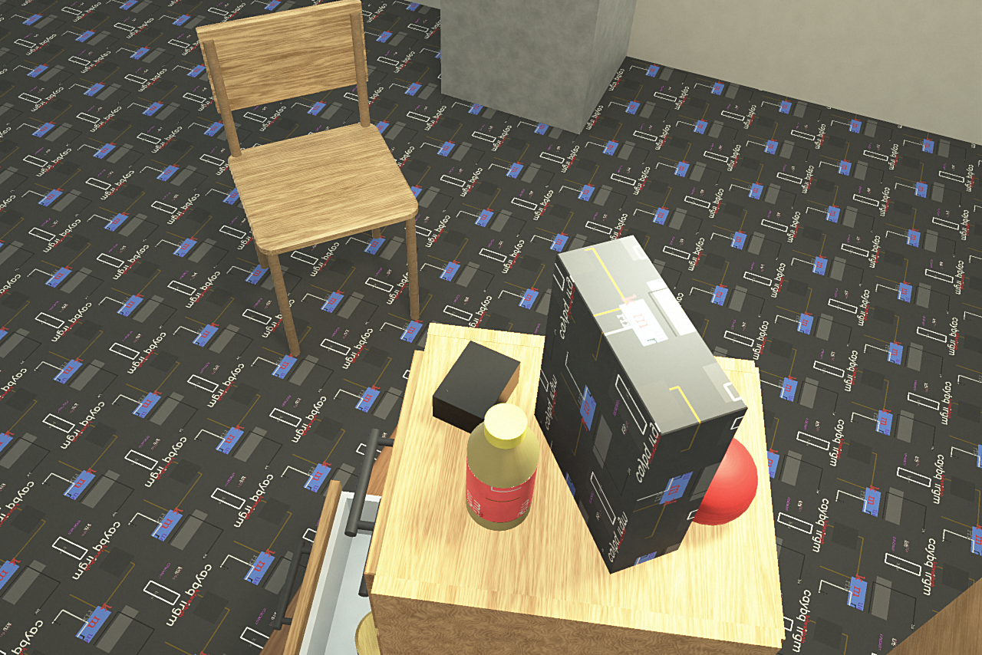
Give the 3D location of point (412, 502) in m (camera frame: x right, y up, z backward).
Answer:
(-0.064, -0.142, -0.681)

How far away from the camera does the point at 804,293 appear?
2736mm

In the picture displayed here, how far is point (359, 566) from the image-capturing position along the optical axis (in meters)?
1.084

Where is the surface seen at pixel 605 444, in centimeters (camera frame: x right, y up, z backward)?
(8.0, -8.1, -58.3)

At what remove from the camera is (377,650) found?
900mm

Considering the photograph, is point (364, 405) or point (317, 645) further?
point (364, 405)

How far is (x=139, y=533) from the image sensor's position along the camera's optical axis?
213.3 cm

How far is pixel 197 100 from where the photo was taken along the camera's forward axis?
3.260 meters

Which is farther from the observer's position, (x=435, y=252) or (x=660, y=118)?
(x=660, y=118)

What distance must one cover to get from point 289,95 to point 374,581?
1.911 metres

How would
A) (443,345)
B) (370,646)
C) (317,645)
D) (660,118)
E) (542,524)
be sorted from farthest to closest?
(660,118) → (317,645) → (370,646) → (443,345) → (542,524)

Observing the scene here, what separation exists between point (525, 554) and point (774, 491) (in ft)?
5.905

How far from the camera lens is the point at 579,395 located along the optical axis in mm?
609

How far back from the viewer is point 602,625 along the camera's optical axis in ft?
2.054

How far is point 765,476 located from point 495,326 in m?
1.910

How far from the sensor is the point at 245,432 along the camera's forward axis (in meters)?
2.331

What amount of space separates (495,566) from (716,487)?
18.0cm
